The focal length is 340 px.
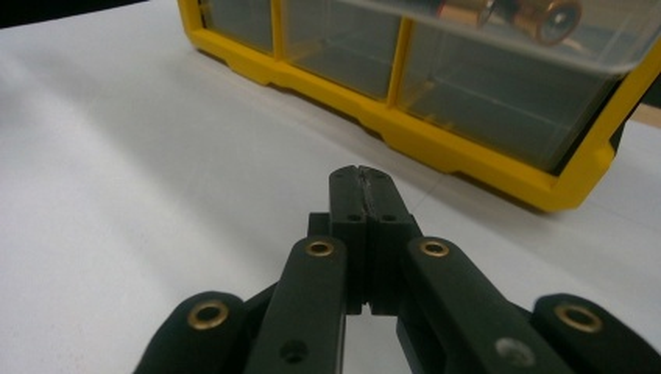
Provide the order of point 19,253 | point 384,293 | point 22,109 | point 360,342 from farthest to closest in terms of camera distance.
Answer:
point 22,109
point 19,253
point 360,342
point 384,293

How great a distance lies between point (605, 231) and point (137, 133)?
1.089ft

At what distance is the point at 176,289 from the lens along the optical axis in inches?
6.65

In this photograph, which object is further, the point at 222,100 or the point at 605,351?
the point at 222,100

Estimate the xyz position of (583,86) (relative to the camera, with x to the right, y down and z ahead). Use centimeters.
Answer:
(12.9, -5.1, 17.1)

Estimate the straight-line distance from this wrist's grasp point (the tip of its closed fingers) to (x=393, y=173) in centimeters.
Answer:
13.4

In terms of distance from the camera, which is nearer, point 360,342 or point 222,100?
point 360,342

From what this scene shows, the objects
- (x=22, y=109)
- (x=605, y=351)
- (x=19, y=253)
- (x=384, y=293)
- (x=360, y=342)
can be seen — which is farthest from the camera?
(x=22, y=109)

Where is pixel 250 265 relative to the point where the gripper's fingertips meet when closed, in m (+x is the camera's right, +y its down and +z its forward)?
(-0.051, 0.036, 0.069)

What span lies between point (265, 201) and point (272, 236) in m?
0.028

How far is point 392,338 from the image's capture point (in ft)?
0.513

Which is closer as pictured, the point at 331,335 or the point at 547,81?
the point at 331,335

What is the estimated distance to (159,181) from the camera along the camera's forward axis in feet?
0.736

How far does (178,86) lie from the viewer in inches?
12.51

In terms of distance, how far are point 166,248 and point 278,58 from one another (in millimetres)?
197

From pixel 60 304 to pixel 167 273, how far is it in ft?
0.157

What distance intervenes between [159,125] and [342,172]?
211 mm

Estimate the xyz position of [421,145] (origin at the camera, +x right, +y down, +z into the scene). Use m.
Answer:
(0.065, -0.029, 0.240)

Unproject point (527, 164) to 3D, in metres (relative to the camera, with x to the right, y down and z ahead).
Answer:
(0.124, -0.014, 0.211)

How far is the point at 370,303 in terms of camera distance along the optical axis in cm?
8.7

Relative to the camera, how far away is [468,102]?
0.217m

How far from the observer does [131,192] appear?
0.216m

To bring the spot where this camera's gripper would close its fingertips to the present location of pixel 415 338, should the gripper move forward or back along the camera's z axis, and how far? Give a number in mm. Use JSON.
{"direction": "back", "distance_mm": 40}

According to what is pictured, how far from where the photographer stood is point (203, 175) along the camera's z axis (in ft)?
0.757

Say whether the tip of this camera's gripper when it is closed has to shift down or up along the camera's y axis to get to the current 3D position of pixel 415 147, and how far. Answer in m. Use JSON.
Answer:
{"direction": "up", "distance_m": 0.035}

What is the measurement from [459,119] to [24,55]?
1.409ft

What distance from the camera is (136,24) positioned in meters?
0.431
